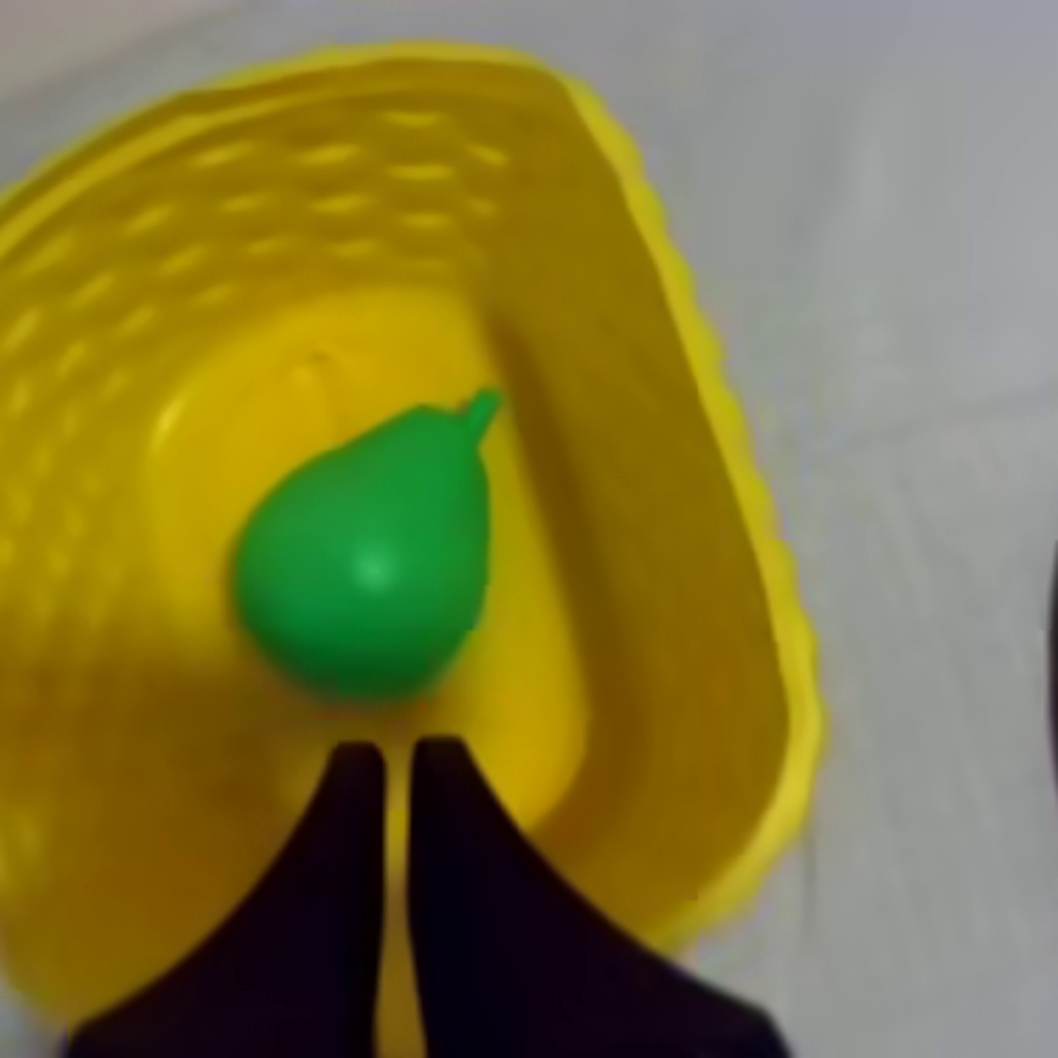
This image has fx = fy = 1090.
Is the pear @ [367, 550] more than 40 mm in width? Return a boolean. true
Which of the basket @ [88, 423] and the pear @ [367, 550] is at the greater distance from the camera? the basket
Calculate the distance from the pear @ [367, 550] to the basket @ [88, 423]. approx. 108 mm
